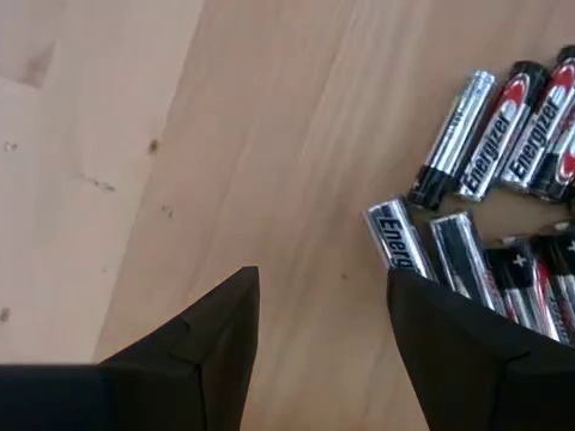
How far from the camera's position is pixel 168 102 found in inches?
5.14

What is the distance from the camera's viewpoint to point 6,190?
5.51 inches

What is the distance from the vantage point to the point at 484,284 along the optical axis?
109 millimetres

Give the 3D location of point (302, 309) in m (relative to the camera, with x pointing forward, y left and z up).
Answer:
(0.130, -0.005, -0.031)

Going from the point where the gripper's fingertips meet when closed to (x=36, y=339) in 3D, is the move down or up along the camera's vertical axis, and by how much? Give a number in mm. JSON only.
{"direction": "down", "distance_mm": 25}

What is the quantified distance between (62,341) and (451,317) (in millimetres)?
134

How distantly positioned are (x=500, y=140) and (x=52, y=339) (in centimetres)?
16.4

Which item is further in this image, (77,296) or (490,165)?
(77,296)

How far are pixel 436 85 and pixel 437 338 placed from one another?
0.261 ft

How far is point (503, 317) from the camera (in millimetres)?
73

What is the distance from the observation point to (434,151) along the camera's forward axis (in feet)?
0.374

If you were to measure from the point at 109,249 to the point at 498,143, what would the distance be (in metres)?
0.130

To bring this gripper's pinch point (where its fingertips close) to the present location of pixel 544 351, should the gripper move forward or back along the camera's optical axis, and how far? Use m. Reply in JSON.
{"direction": "back", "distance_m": 0.049}

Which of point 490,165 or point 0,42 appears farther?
point 0,42

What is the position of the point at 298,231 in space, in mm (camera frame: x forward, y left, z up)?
(128, -4, -5)

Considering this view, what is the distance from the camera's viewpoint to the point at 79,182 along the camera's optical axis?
0.136 meters

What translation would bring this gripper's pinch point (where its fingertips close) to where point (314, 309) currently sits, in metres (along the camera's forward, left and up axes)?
(0.020, 0.003, -0.011)

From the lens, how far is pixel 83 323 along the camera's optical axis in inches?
5.50

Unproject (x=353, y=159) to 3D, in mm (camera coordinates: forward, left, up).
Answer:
(124, -21, 18)

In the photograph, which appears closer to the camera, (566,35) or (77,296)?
(566,35)

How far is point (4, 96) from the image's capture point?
0.451ft

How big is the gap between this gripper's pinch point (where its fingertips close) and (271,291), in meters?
0.028

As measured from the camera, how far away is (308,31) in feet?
0.405

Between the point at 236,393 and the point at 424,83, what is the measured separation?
0.337 feet
